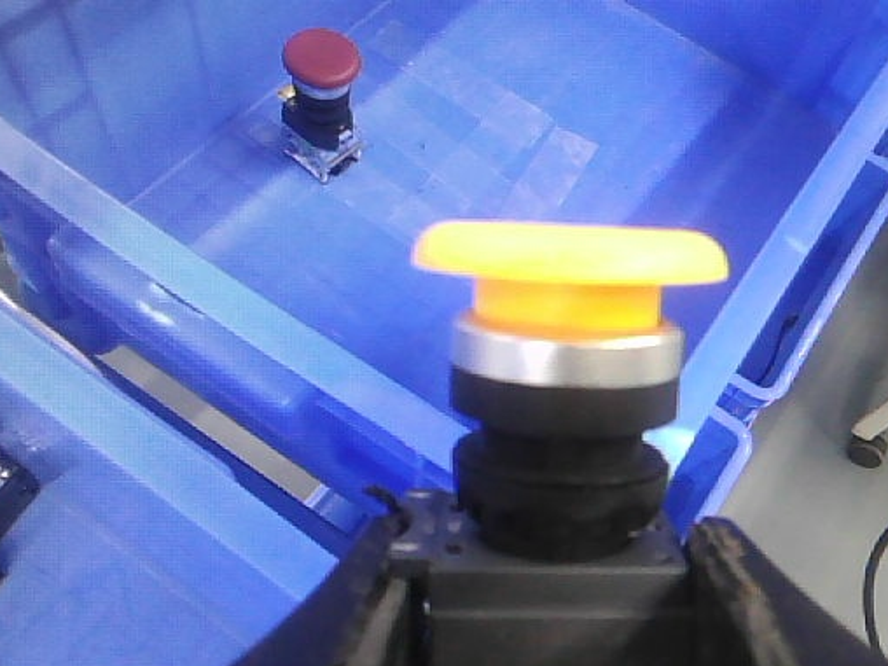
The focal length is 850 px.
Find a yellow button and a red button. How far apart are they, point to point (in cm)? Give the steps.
Yellow button: at (549, 278), depth ≈ 9.0 cm
Red button: at (320, 56), depth ≈ 43.2 cm
Offset in the image plane ≈ 18.9 cm
Depth offset = 43.2 - 9.0 = 34.2 cm
Total distance = sqrt(offset in the image plane^2 + depth offset^2) = sqrt(18.9^2 + 34.2^2) = 39.1 cm
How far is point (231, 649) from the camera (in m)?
0.37
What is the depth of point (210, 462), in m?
0.24
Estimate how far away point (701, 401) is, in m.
0.28
